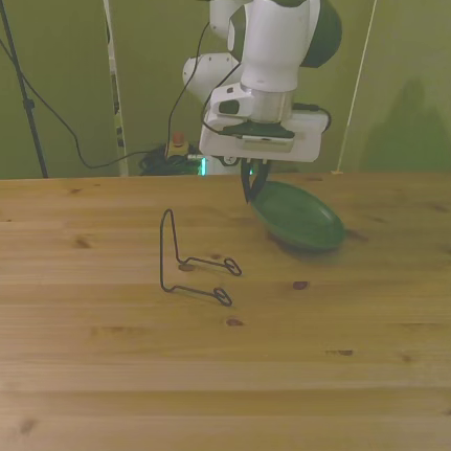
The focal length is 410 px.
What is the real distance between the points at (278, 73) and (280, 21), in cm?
6.9
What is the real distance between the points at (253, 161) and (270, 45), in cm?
19.9
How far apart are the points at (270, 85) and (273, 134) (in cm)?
9.4
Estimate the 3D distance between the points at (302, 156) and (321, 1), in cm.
24.5
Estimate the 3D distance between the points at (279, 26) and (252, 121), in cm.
15.0
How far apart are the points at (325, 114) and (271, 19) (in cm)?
18.3
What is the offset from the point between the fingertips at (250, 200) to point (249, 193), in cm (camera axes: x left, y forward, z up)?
0.6, -2.2, 1.3
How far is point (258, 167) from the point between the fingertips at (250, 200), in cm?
7.7
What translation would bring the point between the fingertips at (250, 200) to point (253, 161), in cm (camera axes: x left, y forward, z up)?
0.7, -5.9, 6.5
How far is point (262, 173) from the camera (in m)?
0.703
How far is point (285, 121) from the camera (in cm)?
63.9
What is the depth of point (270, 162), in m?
0.690
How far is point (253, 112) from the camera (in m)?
0.612
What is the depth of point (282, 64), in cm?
56.5
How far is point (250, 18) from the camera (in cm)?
56.9
